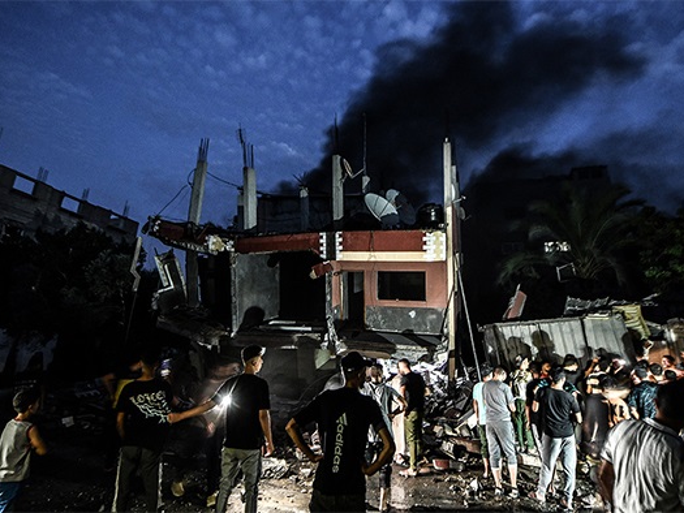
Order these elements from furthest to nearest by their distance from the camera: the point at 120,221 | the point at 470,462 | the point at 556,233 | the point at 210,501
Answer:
the point at 120,221 > the point at 556,233 > the point at 470,462 > the point at 210,501

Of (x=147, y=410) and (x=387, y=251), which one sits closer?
(x=147, y=410)

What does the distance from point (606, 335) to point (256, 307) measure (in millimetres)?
12657

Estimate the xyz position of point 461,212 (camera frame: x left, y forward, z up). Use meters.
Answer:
(-4.76, 14.20, 1.73)

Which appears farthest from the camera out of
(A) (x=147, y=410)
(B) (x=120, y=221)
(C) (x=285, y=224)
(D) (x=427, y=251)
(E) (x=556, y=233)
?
(B) (x=120, y=221)

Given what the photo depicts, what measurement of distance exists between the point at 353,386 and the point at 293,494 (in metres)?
4.07

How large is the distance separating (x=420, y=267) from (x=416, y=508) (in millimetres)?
7967

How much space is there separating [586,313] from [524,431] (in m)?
5.70

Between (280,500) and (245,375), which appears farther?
(280,500)

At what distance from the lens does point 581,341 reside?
11560mm

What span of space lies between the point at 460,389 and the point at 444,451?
10.7 ft

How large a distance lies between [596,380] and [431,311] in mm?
6093

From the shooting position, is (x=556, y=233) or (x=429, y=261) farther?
(x=556, y=233)

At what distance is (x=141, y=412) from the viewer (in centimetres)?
429

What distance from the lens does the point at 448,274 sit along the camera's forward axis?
486 inches

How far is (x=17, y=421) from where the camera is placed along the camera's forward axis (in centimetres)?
388

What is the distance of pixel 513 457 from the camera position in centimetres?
613

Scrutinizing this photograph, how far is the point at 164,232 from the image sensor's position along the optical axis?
14.8 m

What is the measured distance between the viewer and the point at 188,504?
5.78 m

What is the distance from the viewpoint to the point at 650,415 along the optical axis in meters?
5.13

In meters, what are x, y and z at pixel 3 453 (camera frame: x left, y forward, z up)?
(3.53, 3.75, -2.06)

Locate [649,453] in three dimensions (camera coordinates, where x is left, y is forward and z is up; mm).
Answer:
(-2226, 2586, -1430)

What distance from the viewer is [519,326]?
12.3 metres
